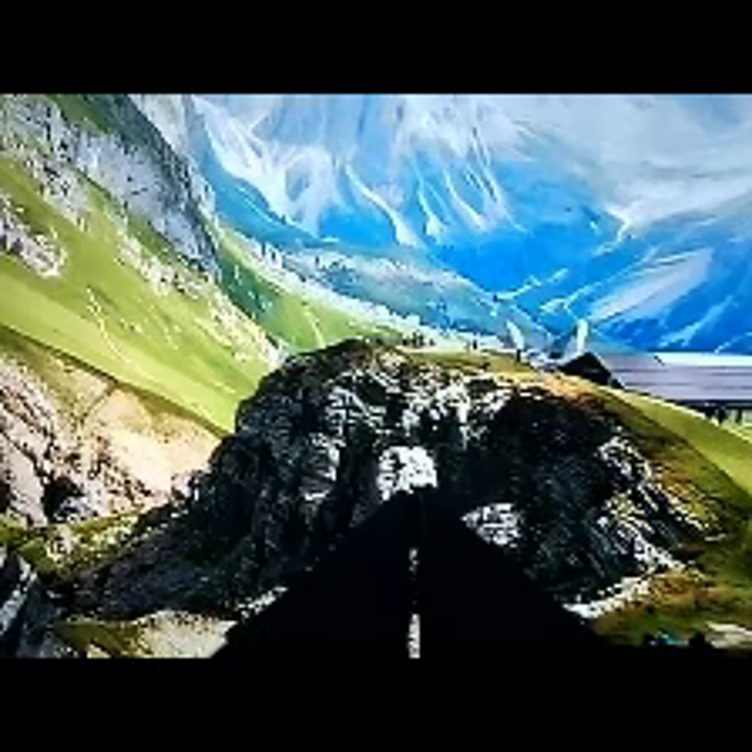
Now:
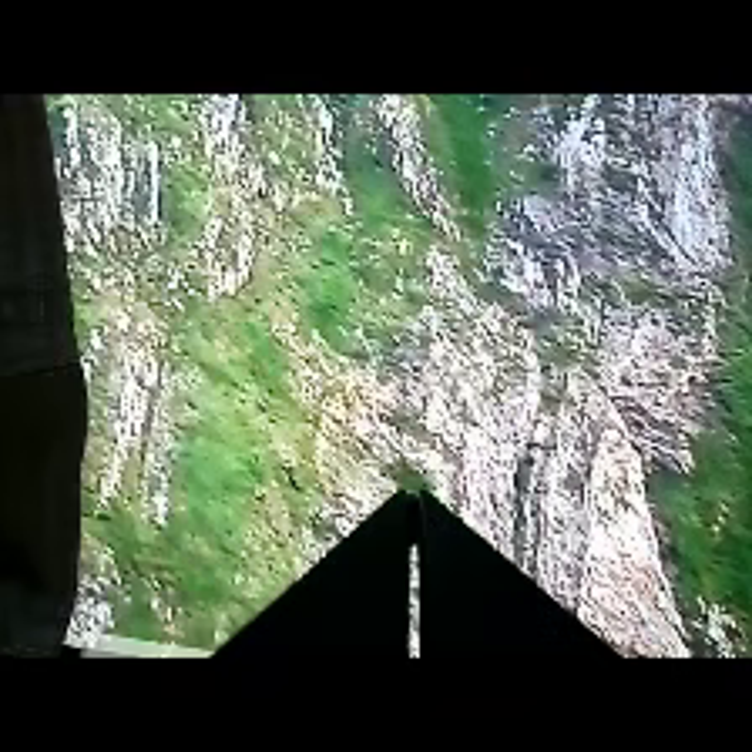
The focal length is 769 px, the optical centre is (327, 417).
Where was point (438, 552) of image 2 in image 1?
on the gripper
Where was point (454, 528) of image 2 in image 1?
on the gripper
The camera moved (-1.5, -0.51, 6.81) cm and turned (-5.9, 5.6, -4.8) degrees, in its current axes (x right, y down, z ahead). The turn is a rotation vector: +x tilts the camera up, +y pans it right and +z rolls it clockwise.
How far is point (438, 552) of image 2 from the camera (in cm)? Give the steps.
In image 1: it moves with the camera, so can't triangulate
Estimated depth: about 13.4 cm
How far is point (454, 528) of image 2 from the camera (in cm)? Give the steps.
In image 1: it moves with the camera, so can't triangulate
Estimated depth: about 14.1 cm
